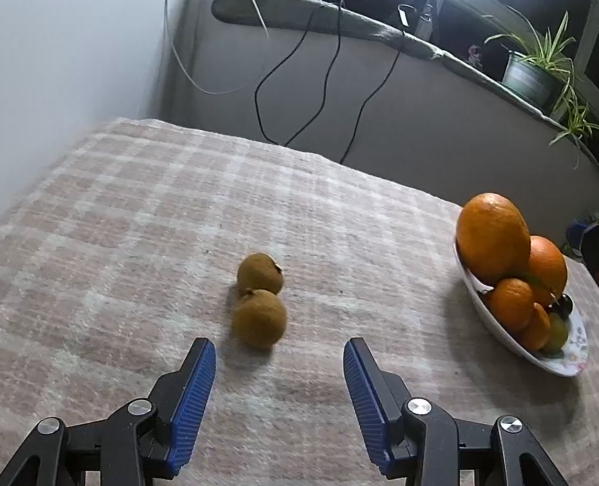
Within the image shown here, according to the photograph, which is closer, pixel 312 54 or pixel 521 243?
pixel 521 243

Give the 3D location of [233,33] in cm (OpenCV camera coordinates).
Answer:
(-11.1, -37.9, 48.1)

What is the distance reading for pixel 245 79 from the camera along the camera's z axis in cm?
53.1

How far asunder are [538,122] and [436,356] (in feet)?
2.310

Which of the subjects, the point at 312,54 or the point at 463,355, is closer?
the point at 463,355

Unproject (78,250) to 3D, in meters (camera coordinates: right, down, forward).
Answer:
(-0.136, 0.003, 0.165)

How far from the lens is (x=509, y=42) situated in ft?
1.860

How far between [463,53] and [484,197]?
130.1cm

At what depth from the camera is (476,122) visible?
1.908ft

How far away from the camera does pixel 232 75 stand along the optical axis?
528 mm

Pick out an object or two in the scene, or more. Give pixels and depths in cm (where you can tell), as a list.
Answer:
- potted plant (529, 74)
- flowered plate (563, 360)
- checked cloth (128, 228): 19.3 cm

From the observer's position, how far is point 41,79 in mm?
180

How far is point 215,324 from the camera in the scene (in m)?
0.160

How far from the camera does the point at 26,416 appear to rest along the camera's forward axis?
0.281 feet

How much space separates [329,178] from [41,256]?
0.870 ft

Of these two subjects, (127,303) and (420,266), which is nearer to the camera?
(127,303)

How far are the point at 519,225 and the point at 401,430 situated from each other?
0.199 metres

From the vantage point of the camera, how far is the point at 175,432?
0.067 metres
